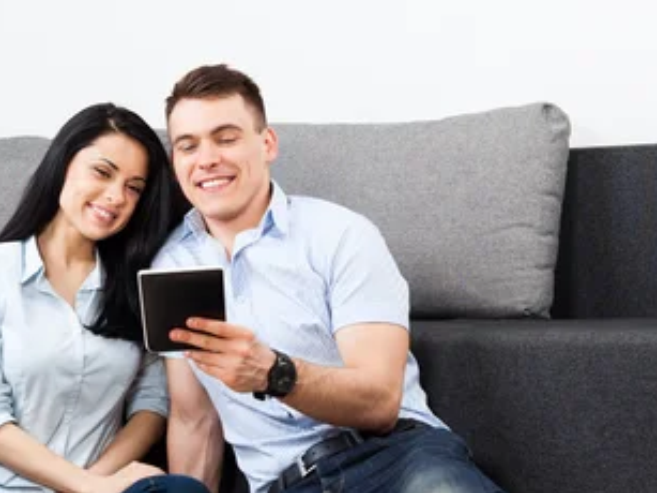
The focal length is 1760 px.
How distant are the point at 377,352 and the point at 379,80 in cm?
149

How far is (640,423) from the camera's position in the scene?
288cm

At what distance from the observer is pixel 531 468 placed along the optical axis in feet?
9.73

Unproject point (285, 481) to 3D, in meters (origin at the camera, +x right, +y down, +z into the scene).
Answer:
(-0.07, 0.37, 2.80)

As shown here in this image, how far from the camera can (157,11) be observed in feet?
14.4

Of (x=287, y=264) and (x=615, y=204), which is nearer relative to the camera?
(x=287, y=264)

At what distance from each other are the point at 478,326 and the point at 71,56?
5.90 feet

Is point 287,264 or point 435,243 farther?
point 435,243

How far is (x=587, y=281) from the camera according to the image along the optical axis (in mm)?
3555

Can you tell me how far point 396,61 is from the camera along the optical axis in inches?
160

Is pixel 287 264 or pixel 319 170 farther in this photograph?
pixel 319 170

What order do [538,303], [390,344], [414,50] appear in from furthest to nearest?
[414,50] → [538,303] → [390,344]

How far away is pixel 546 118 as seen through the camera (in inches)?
137

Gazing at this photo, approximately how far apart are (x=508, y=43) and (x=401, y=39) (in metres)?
0.27

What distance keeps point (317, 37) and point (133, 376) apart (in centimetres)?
135

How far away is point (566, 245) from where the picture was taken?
359 cm

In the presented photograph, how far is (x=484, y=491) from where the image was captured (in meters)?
2.60

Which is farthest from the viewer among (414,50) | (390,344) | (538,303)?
(414,50)

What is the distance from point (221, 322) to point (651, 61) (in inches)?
64.3

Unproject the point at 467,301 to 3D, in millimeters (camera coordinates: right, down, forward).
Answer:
(266, 105, 3390)

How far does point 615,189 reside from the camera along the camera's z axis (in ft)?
11.6

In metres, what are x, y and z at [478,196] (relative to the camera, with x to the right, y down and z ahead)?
(0.29, -0.10, 3.44)

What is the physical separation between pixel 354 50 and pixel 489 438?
1.38m
